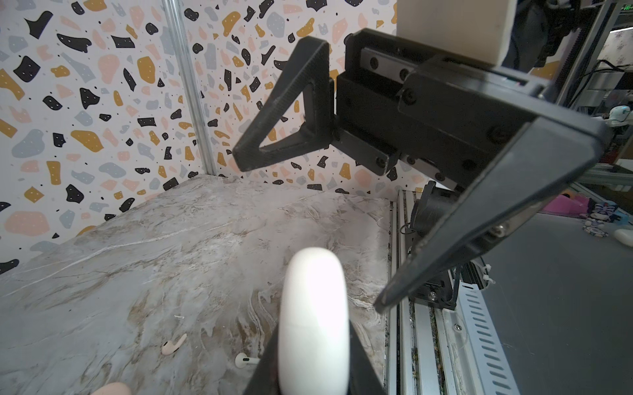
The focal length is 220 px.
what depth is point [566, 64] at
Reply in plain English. The range from the camera to point [566, 64] is 47.7 centimeters.
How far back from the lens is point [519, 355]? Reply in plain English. The camera is separated from point [519, 355] by 29.6 centimeters.
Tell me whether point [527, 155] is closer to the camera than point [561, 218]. Yep
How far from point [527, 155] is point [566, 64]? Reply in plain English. The distance of point [566, 64] from point [527, 155] is about 67.8 centimeters.
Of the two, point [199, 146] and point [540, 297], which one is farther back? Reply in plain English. Measured from the camera, the farther of point [199, 146] and point [540, 297] is point [199, 146].
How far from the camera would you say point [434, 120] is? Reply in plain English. The depth of point [434, 120] is 10.5 centimeters.
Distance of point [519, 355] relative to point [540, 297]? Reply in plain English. In the real scene, point [540, 297] and point [519, 355] are separated by 14.2 centimeters, point to point.
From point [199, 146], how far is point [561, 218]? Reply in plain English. The estimated distance from point [561, 218] to point [199, 146] is 114.8 centimeters.
